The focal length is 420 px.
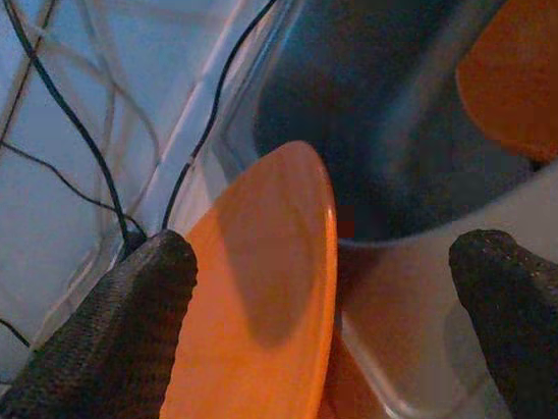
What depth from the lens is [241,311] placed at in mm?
190

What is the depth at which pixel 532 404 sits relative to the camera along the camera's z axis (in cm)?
7.1

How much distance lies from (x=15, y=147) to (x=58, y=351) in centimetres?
47.5

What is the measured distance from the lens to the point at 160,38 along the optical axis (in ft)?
1.520

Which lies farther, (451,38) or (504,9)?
(451,38)

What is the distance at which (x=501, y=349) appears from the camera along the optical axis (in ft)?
0.262

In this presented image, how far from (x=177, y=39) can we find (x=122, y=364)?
465 mm

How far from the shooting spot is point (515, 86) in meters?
0.297

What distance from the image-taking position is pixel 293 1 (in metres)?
0.418

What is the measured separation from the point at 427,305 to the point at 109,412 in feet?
0.322

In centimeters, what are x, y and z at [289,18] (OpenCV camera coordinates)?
(1.1, -18.9, 41.7)

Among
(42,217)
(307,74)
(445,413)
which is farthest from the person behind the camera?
(42,217)

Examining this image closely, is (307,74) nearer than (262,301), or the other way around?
(262,301)

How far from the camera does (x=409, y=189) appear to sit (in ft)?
1.309

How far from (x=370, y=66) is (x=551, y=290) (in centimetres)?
40.4

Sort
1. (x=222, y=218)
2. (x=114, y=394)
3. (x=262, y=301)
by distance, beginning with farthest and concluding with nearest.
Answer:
(x=222, y=218) → (x=262, y=301) → (x=114, y=394)

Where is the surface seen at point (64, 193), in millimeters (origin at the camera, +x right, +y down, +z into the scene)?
(-251, -19, 494)

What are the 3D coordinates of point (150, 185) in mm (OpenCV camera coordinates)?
(-162, -30, 528)

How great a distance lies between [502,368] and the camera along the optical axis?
0.262 feet

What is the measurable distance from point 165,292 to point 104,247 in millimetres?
494

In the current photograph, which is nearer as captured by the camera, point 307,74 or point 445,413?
point 445,413

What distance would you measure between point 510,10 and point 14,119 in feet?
1.567

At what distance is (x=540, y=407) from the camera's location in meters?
0.069
